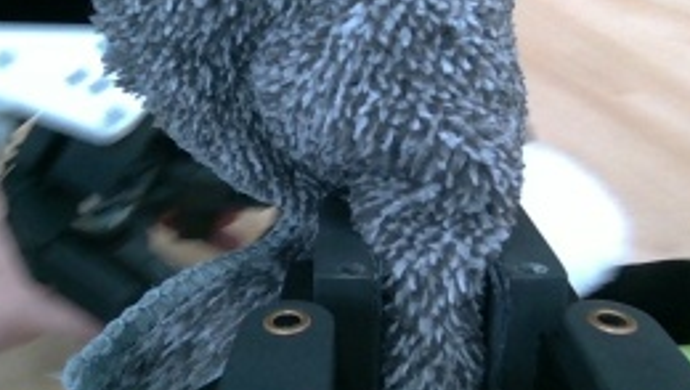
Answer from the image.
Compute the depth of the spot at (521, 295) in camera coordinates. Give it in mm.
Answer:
75 mm
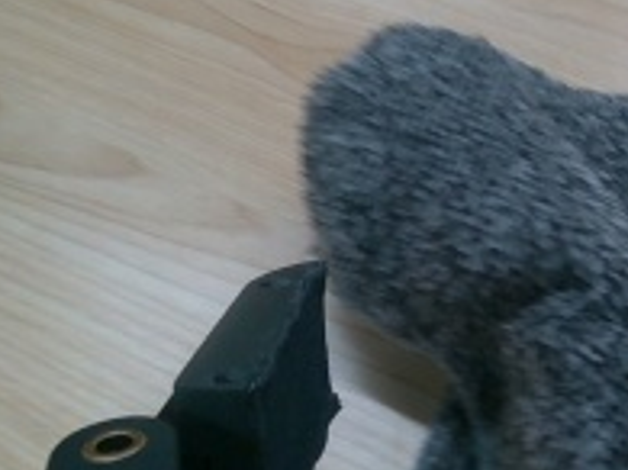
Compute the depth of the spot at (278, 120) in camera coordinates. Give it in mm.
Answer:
200 mm
